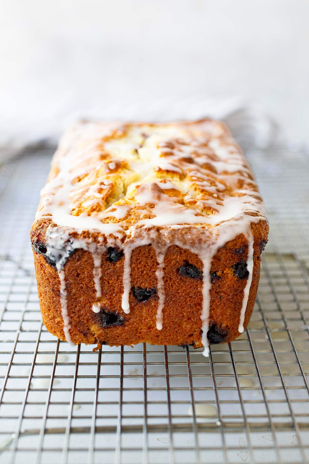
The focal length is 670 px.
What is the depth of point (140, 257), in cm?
33.3
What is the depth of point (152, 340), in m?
0.358
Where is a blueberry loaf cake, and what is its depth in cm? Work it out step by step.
Location: (147, 236)
Opposite edges: (44, 317), (244, 160)
Size in the image = sqrt((244 - 44)**2 + (317 - 160)**2) = 254 px
Real size ~ 13.3 cm
Depth = focal length * real size / size in the image = 670 * 13.3 / 254 = 35.1 cm
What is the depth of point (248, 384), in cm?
34.3
